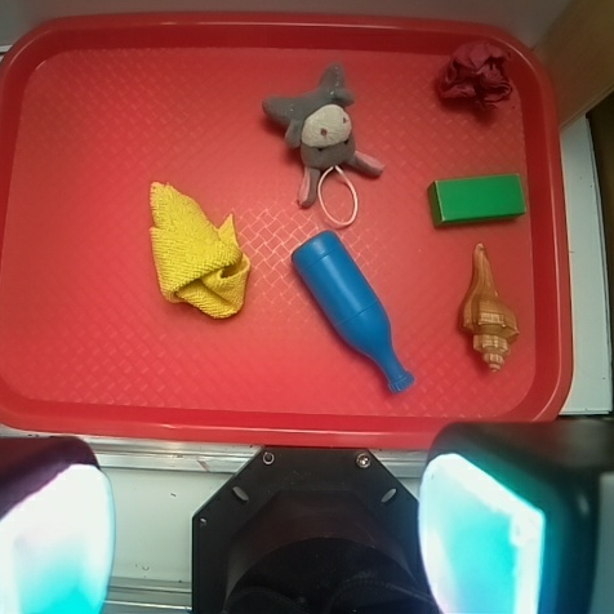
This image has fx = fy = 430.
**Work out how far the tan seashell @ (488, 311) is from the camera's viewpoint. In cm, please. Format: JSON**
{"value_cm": 25.9}

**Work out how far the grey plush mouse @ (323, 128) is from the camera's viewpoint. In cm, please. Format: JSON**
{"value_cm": 27.3}

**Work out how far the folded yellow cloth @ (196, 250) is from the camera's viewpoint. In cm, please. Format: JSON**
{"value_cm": 26.9}

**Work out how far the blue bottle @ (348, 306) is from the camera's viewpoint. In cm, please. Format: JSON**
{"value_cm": 25.9}

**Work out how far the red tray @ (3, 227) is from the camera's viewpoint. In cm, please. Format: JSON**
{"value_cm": 30.1}

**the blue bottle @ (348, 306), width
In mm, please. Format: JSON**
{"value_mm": 33}

